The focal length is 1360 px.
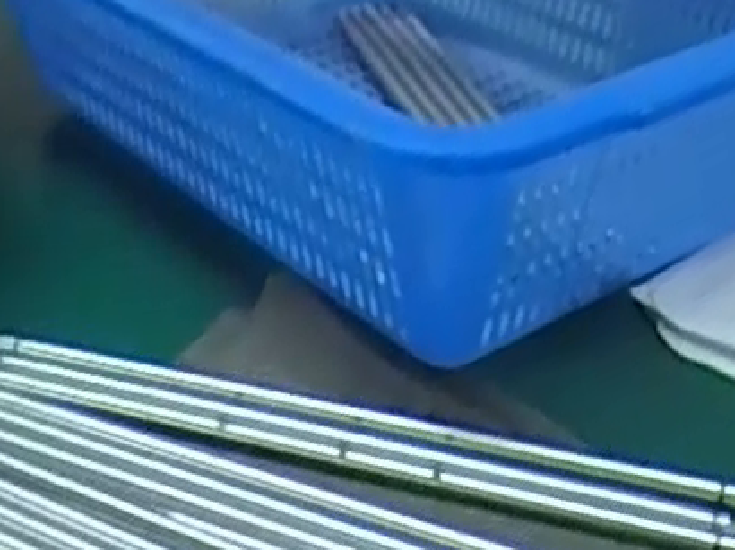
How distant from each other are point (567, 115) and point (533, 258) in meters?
0.077

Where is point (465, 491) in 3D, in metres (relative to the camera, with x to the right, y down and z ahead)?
(0.028, 0.063, 0.398)

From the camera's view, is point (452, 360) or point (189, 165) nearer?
point (452, 360)

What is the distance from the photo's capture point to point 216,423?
0.423 meters

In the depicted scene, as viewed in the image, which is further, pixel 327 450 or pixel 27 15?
pixel 27 15

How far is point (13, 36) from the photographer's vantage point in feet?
1.876

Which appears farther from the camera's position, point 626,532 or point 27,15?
point 27,15

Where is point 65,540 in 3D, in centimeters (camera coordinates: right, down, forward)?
(-8.2, 7.2, 37.0)

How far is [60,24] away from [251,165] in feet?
0.431

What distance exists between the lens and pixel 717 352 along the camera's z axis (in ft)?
1.483

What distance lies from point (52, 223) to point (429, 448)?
282mm

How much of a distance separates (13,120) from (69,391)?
210mm

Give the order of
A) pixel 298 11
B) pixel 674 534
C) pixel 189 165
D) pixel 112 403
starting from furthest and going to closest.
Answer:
pixel 298 11, pixel 189 165, pixel 112 403, pixel 674 534

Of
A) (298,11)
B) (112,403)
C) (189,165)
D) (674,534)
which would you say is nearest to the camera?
(674,534)

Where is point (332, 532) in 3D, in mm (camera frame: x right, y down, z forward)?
(-10, 72, 384)

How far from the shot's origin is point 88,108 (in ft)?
1.865

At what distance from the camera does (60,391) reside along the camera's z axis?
0.435 metres

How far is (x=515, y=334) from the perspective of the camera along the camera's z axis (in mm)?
452

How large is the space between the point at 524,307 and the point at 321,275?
7.7cm

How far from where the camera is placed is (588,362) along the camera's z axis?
46.8 cm

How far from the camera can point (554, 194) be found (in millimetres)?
409

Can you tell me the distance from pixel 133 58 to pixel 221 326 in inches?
4.31

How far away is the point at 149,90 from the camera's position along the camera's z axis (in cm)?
50.7
